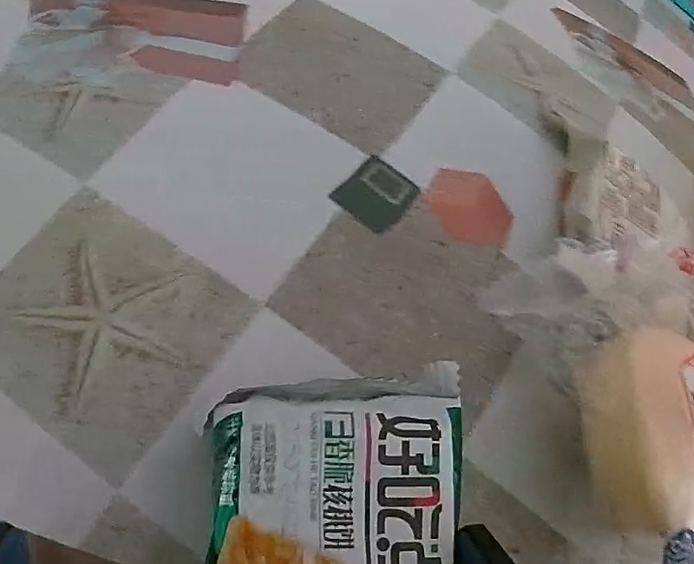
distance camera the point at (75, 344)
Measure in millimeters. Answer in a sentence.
In camera coordinates, the point at (75, 344) has a depth of 123 mm.
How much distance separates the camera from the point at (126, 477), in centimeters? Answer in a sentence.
From the lens, the point at (126, 477) is about 11.3 cm away.
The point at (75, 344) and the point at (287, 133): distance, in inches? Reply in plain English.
Straight-line distance, the point at (75, 344) to the point at (287, 133): 3.6 in.
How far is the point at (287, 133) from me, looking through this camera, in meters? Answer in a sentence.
The point at (287, 133) appears at a camera distance of 0.164 m.
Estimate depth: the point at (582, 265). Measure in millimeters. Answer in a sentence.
From the lens, the point at (582, 265) is about 129 mm away.
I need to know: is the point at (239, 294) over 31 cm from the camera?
No
